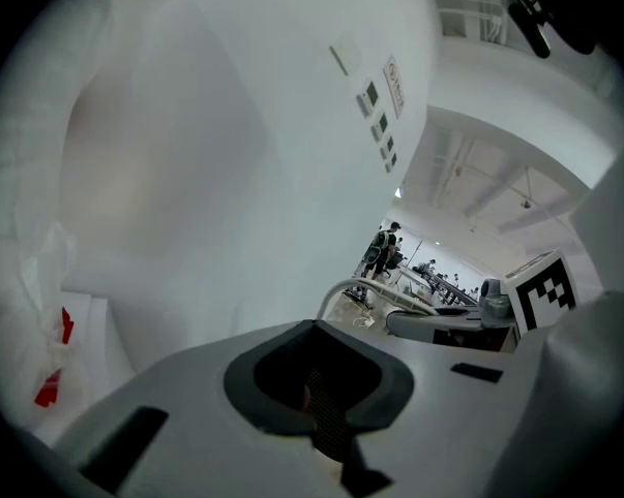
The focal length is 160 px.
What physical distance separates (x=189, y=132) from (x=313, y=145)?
9.35 inches

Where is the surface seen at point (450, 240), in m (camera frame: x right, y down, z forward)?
(4.339, -0.258, 3.945)

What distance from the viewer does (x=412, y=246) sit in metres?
4.765

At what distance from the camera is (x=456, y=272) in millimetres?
3993

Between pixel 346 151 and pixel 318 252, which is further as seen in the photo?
pixel 318 252

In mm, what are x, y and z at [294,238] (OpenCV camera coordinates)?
(-48, -30, 421)

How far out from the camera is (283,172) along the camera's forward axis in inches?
11.25

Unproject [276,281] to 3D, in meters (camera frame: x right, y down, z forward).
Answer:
(-0.108, 0.100, 0.468)

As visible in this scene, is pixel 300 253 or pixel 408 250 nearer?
pixel 300 253

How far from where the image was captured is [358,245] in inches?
34.85

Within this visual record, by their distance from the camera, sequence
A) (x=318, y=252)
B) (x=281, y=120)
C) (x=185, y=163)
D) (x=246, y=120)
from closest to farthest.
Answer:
1. (x=185, y=163)
2. (x=246, y=120)
3. (x=281, y=120)
4. (x=318, y=252)

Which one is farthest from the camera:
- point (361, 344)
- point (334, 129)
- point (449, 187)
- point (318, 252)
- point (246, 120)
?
point (449, 187)

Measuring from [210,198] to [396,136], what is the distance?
78.1 centimetres

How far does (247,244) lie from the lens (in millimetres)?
315

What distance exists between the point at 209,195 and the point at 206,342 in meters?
0.409

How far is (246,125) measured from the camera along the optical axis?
0.190 m

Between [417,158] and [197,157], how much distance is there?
4206 mm

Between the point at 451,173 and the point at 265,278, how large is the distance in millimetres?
4245

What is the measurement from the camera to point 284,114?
0.714 feet

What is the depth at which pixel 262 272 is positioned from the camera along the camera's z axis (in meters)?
0.397

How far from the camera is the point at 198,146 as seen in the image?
16.0cm

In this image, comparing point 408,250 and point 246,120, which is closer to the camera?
point 246,120

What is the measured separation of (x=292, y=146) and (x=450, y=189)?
15.518ft
